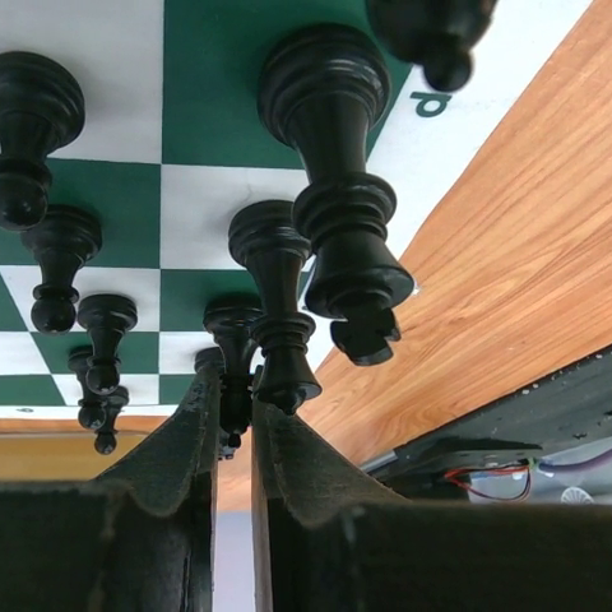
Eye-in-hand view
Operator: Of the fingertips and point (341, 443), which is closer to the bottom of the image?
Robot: Point (341, 443) is closer to the bottom edge than the fingertips.
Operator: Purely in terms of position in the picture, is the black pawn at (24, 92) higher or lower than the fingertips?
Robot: The black pawn at (24, 92) is higher in the picture.
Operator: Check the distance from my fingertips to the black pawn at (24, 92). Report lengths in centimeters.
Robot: 9.2 centimeters away.
